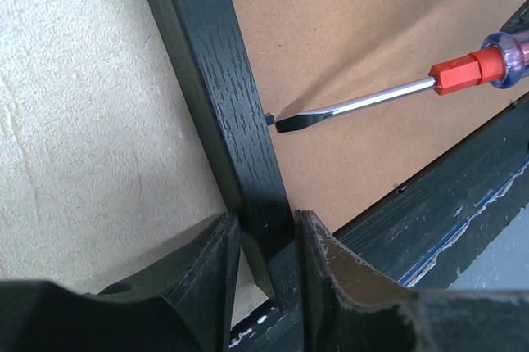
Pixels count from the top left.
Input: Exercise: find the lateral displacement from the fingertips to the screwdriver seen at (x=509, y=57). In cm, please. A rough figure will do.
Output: Close to 9 cm to the right.
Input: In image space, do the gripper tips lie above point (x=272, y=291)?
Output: Yes.
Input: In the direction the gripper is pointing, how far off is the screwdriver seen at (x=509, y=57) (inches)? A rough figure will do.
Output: Close to 1 in.
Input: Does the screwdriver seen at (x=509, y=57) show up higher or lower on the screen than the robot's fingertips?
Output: In the image, the screwdriver seen at (x=509, y=57) appears higher than the robot's fingertips.
